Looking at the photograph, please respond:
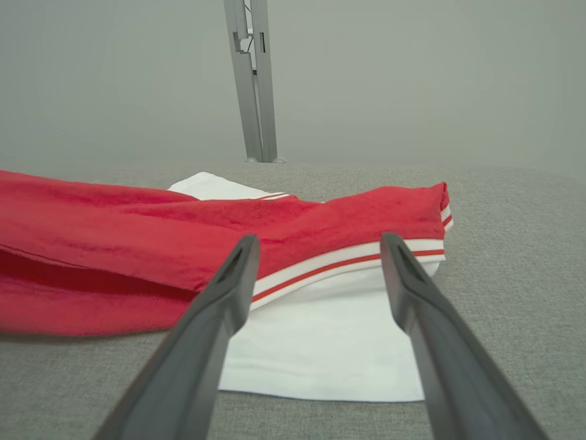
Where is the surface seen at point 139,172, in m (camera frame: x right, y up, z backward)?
(-0.199, 0.062, -0.402)

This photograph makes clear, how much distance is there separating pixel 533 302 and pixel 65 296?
1.096 ft

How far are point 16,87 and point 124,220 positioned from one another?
0.751 meters

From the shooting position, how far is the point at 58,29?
61.1 cm

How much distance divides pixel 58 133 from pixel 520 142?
3.536 ft

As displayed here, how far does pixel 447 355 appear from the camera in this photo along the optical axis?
2.47 inches

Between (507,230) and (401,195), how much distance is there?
144 mm

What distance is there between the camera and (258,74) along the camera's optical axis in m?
0.621

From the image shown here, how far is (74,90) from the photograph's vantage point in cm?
68.3

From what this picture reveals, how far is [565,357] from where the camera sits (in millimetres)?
178

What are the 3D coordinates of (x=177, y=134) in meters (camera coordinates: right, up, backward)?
(-0.267, 0.199, -0.717)

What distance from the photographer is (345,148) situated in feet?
2.258

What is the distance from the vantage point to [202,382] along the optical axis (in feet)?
0.214

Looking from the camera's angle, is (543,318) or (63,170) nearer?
(543,318)

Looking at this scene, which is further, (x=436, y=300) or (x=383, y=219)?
(x=383, y=219)

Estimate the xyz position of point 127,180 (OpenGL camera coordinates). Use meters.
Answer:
(-0.204, 0.049, -0.382)

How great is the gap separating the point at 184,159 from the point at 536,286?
72.4cm

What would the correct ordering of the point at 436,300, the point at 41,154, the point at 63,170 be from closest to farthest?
the point at 436,300, the point at 63,170, the point at 41,154

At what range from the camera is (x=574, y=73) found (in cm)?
53.8

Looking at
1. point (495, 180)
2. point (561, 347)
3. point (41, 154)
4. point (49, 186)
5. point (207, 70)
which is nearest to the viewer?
point (561, 347)

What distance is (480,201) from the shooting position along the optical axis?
32.2 centimetres

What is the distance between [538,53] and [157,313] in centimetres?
74.4

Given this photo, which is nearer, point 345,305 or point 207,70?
point 345,305
